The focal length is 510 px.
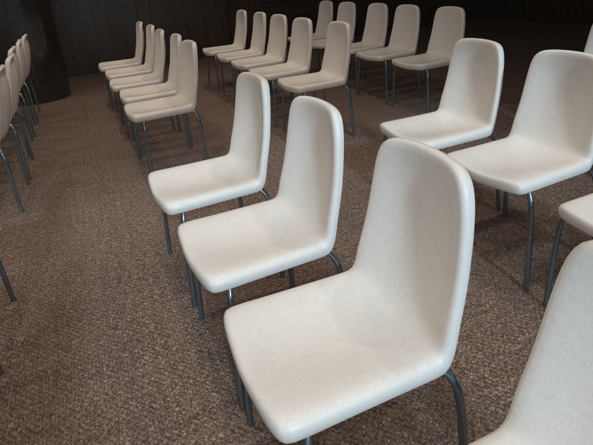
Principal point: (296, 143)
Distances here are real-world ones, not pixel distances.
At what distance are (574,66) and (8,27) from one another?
5.94 m

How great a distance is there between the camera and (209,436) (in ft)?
5.12

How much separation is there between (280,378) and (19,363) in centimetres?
132

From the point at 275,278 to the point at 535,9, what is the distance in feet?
30.6

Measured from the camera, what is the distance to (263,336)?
1.29m

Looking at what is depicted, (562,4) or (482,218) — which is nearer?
(482,218)

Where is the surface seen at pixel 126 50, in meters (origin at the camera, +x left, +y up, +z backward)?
(2.73, 1.50, -8.15)

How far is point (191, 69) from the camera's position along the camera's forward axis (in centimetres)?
376

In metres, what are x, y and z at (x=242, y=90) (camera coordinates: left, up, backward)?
(0.26, 0.25, -2.42)

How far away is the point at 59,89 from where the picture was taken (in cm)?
639

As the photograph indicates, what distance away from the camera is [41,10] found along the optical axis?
608 cm

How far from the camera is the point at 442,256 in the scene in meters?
1.22

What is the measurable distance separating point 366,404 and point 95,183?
300 cm

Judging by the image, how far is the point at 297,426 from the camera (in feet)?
3.36

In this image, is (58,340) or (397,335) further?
(58,340)

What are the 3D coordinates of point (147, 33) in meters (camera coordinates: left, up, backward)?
(1.57, 1.16, -5.36)

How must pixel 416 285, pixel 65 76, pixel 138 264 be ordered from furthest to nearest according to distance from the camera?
pixel 65 76 > pixel 138 264 > pixel 416 285

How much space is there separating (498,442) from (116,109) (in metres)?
5.25

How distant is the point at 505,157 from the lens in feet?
7.53

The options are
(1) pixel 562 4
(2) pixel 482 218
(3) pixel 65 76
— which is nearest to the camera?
(2) pixel 482 218

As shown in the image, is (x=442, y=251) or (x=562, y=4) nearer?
(x=442, y=251)

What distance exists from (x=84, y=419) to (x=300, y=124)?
1.23 metres

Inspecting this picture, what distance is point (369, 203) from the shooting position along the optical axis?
1454 mm
